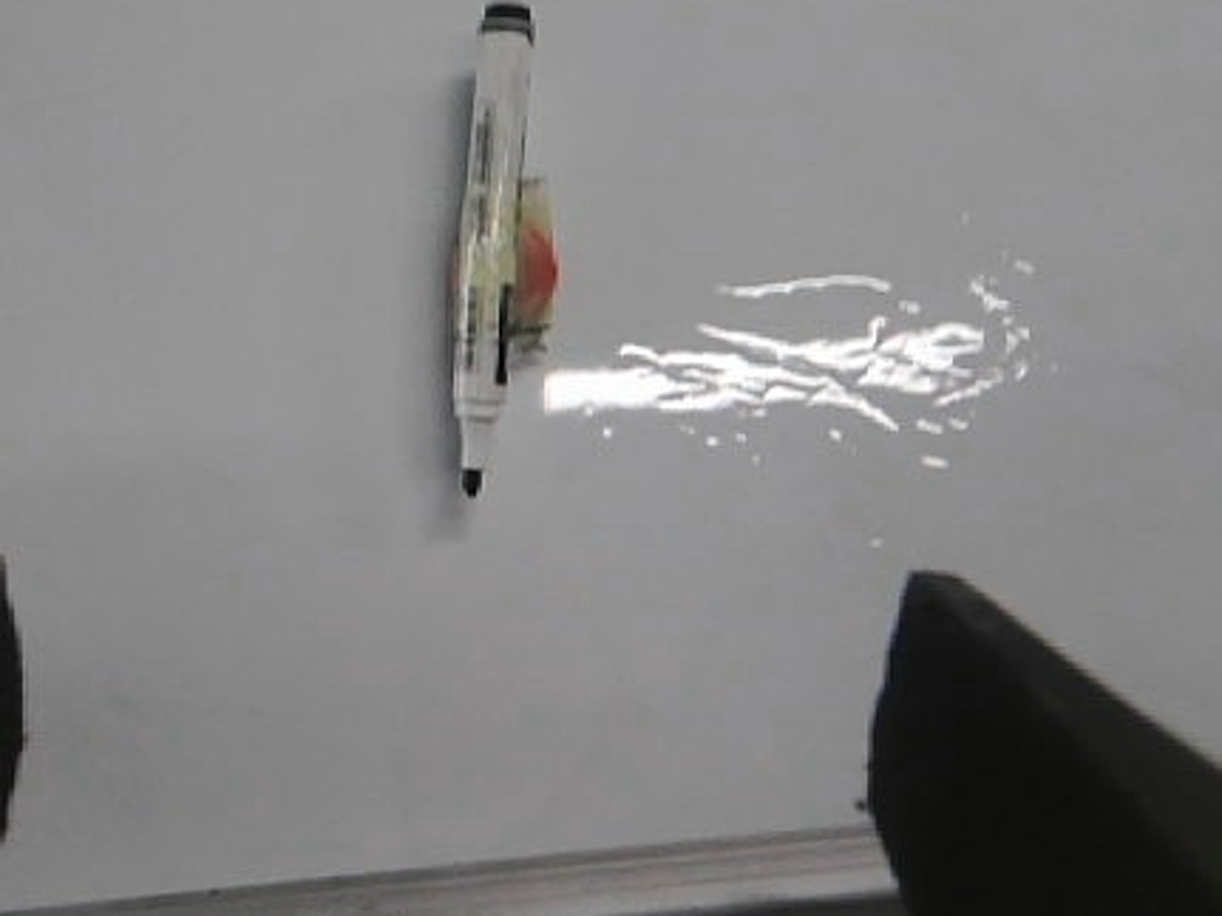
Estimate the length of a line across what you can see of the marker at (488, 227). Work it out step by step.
Real size ≈ 13.4 cm
Opposite edges: (472, 495), (503, 5)
Size in pixels = √((503 − 472)² + (495 − 5)²) = 491 px
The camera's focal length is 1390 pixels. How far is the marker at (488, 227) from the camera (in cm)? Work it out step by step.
Distance from the camera = focal length × real size ÷ size in pixels = 1390 × 13.4 ÷ 491 = 37.9 cm
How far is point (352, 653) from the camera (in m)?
0.385
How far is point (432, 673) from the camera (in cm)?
38.5
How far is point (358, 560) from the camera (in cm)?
38.9
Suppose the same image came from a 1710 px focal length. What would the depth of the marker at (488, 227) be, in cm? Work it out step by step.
Distance from the camera = focal length × real size ÷ size in pixels = 1710 × 13.4 ÷ 491 = 46.7 cm
